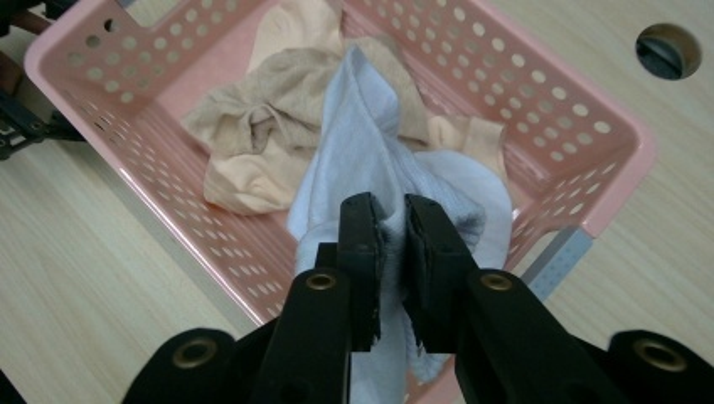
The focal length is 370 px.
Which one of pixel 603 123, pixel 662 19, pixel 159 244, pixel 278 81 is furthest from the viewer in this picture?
pixel 662 19

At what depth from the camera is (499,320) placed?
2.37 inches

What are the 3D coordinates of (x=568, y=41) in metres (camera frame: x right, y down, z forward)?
(0.168, -0.127, 0.289)

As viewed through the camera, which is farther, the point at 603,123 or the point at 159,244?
the point at 159,244

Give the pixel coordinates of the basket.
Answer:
(607, 143)

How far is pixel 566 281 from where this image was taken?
0.834 ft

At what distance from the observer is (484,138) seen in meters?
0.25

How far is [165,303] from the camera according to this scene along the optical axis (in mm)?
259

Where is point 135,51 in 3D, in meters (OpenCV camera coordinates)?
(-0.151, -0.103, 0.248)

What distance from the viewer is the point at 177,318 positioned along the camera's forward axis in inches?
10.11

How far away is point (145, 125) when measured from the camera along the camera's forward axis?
284 mm

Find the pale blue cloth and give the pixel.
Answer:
[362, 143]

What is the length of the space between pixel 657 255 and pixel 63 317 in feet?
1.39

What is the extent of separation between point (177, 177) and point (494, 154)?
221mm

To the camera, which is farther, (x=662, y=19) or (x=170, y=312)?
(x=662, y=19)

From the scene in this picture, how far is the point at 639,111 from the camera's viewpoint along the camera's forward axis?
27.6 cm

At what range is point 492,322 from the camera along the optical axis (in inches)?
2.37

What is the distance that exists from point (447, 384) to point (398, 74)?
0.20 metres

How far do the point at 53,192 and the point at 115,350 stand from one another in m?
0.13
